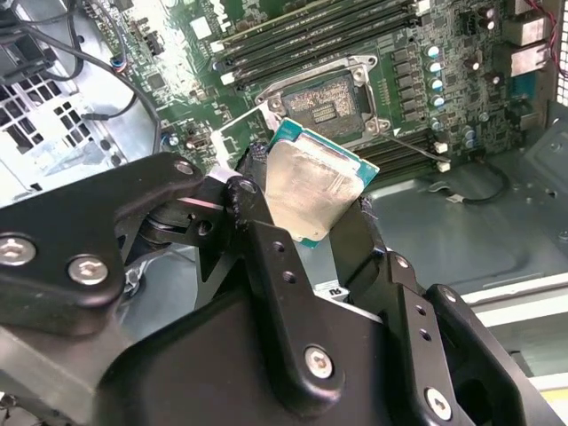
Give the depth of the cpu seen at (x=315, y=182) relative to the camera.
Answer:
14.5 cm.
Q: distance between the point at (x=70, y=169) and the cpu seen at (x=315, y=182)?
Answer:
19.0 cm.
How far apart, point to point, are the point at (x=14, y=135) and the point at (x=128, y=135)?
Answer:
9.8 cm.
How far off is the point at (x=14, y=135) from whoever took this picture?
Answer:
24.4 cm.
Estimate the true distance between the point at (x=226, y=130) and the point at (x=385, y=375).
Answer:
26.8 cm.
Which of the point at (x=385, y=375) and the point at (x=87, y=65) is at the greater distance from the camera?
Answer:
The point at (x=87, y=65).
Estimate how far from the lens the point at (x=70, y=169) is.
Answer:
24.4 cm.
